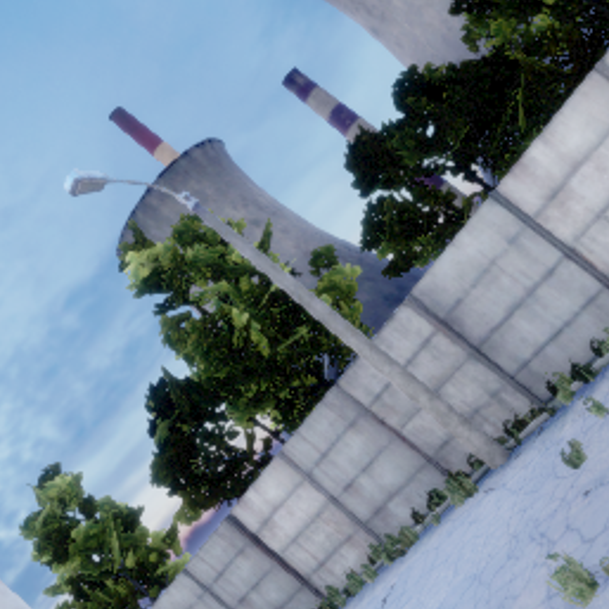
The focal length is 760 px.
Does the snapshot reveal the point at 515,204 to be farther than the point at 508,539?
Yes

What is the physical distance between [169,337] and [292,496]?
544cm

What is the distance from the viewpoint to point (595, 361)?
15.4 metres

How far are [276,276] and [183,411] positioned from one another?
11.3 meters

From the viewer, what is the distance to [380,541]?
1917cm

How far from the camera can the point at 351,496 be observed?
19139 millimetres

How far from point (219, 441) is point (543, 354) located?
520 inches

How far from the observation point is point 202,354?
19.1 metres

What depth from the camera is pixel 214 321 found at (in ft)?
68.4

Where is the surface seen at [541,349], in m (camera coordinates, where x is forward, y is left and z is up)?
(15.85, -4.89, -0.97)

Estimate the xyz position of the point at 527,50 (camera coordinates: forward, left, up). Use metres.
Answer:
(18.72, -5.36, 6.08)

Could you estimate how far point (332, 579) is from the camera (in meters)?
20.3

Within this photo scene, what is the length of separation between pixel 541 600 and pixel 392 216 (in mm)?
10531

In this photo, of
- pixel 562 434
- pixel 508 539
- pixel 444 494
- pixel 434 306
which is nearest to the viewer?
pixel 508 539

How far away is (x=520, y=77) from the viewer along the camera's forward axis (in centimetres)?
1849

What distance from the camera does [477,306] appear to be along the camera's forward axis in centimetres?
1611

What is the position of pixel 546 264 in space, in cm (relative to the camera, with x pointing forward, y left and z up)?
(1523, -477, 76)

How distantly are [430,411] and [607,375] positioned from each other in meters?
3.57

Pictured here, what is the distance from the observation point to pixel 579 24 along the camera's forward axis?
20322 millimetres

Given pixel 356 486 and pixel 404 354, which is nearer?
pixel 404 354

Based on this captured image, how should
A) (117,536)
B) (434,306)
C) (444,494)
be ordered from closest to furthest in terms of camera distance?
(434,306) → (444,494) → (117,536)

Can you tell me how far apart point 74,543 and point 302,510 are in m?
11.5

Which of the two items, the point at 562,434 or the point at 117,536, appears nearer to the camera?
the point at 562,434
